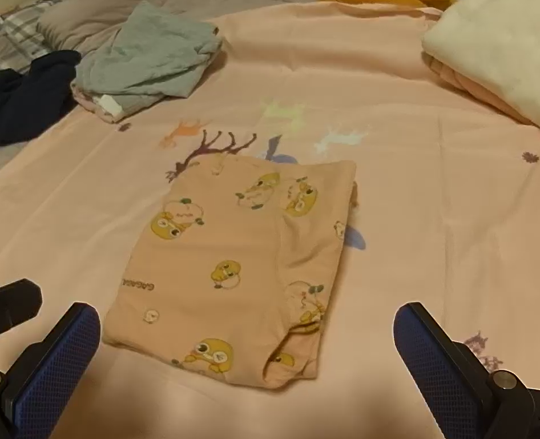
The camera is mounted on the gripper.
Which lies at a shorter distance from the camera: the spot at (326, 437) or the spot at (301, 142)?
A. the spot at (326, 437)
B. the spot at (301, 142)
A. the spot at (326, 437)

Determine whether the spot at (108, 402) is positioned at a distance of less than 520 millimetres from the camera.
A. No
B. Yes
B. Yes

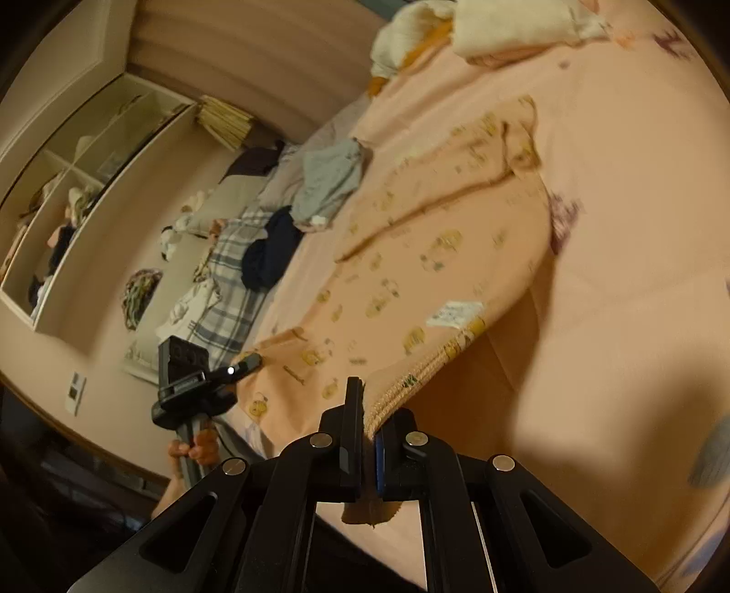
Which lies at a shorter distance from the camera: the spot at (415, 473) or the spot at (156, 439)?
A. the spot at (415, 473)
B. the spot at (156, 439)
A. the spot at (415, 473)

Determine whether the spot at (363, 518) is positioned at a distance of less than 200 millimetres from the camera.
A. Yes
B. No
A. Yes

